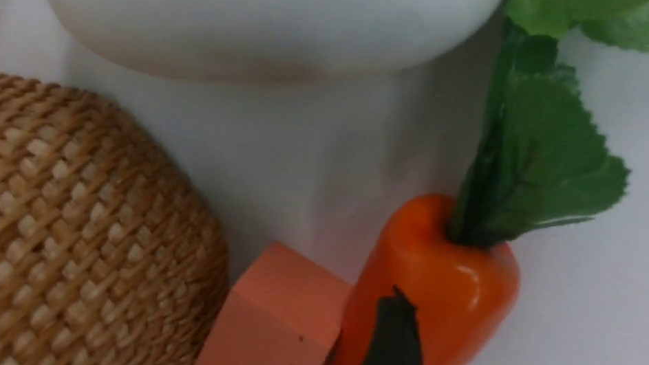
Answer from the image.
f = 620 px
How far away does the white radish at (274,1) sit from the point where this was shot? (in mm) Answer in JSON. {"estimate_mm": 142}
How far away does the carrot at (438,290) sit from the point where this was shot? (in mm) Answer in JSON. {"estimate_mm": 151}
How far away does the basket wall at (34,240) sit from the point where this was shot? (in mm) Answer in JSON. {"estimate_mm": 142}
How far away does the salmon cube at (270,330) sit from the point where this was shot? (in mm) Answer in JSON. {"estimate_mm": 173}
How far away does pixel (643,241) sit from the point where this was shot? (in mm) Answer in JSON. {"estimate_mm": 173}
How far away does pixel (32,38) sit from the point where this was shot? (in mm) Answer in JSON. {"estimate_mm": 223}
